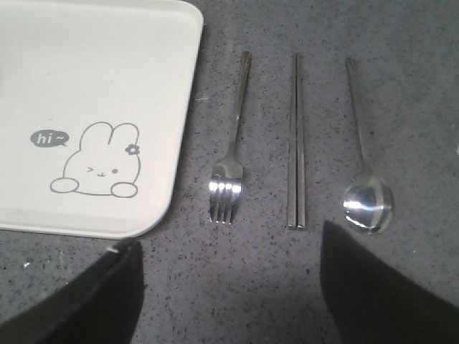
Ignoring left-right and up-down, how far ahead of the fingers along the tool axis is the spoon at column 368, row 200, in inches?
5.9
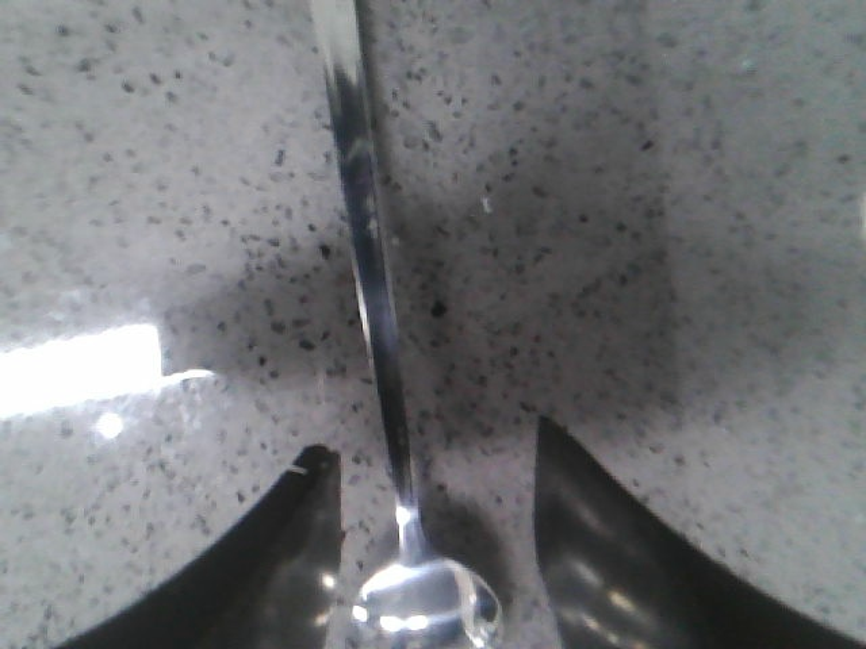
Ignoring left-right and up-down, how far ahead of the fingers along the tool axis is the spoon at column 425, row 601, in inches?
1.1
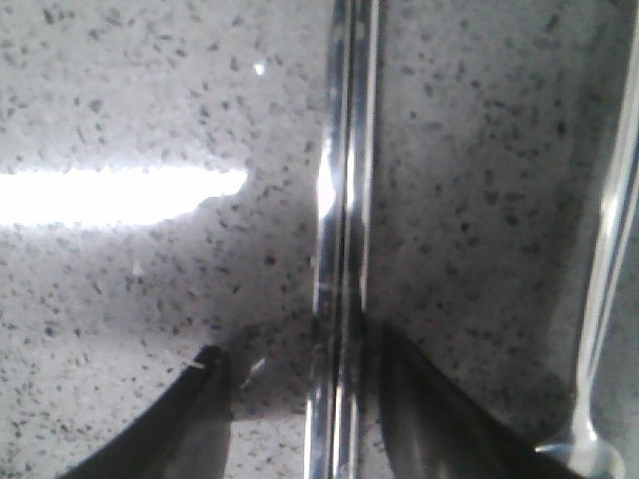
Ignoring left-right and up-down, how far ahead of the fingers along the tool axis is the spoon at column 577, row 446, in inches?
0.3
